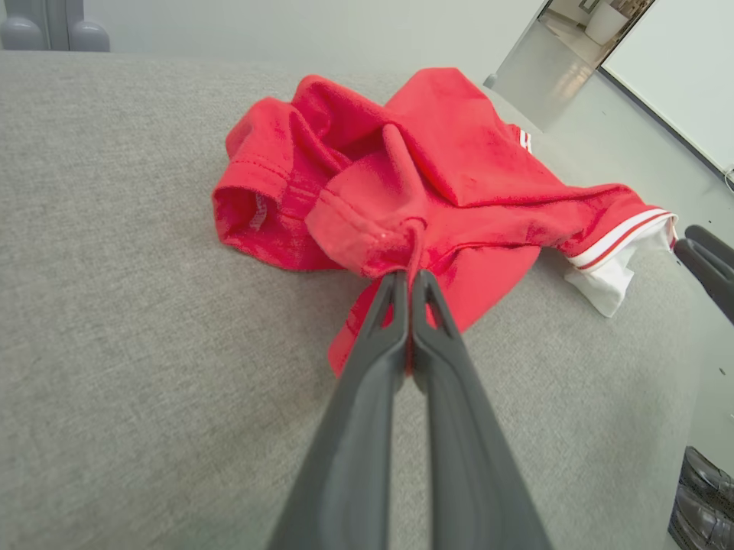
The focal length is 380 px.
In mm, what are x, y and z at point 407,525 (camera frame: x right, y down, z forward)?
(16, 103, 152)

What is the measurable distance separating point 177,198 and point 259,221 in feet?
0.15

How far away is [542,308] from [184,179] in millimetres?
256

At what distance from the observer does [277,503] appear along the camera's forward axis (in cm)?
13.9

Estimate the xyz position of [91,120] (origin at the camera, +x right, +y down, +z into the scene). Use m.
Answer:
(-0.152, -0.085, 0.208)

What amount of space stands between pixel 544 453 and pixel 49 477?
0.22m

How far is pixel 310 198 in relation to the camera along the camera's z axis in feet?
0.63

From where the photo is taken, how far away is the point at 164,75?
26.0 centimetres

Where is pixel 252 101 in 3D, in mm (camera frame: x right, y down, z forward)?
(-84, -128, 277)

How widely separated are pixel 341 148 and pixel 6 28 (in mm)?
478

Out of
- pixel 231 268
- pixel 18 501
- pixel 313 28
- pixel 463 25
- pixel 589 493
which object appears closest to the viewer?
pixel 18 501

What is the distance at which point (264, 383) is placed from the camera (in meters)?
0.16

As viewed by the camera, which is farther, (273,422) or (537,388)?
(537,388)

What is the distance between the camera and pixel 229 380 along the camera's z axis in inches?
6.13

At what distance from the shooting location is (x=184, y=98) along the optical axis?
0.25 metres

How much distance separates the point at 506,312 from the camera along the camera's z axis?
9.99 inches

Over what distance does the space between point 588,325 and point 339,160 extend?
0.24 metres

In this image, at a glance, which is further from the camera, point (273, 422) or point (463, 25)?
point (463, 25)

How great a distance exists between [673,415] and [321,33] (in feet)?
2.33

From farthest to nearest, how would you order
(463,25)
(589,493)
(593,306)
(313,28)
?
(463,25) → (313,28) → (593,306) → (589,493)

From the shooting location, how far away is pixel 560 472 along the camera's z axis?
20.3 cm

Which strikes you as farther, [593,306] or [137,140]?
[593,306]

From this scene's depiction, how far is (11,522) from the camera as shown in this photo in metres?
0.11
